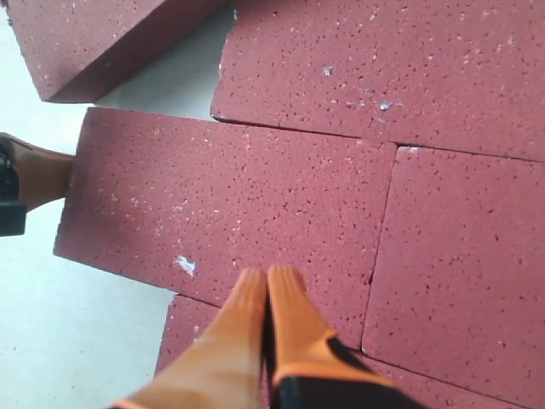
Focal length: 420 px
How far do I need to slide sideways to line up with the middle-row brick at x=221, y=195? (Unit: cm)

Left: 3.1 cm

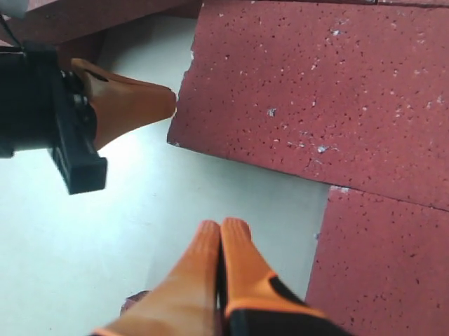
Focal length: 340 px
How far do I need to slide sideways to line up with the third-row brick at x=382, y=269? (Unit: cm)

Right: 9.4 cm

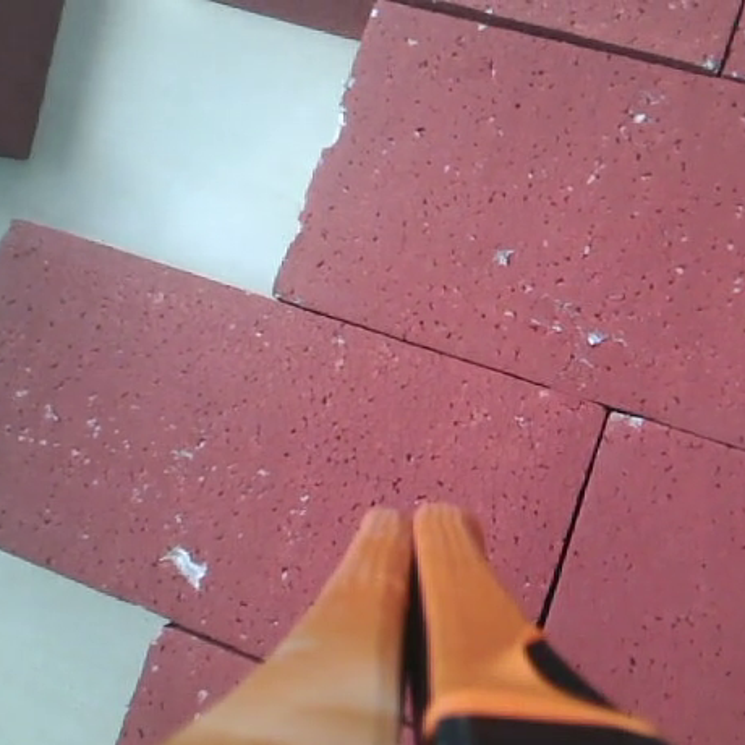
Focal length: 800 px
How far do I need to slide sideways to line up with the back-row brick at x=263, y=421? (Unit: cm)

Left: 5.4 cm

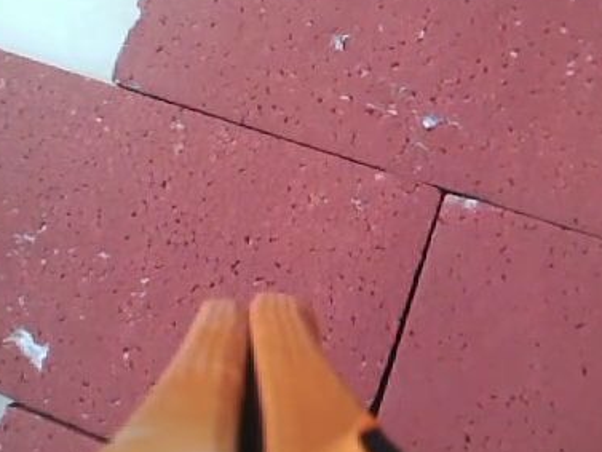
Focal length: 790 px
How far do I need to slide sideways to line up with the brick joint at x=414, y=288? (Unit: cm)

Right: 5.5 cm

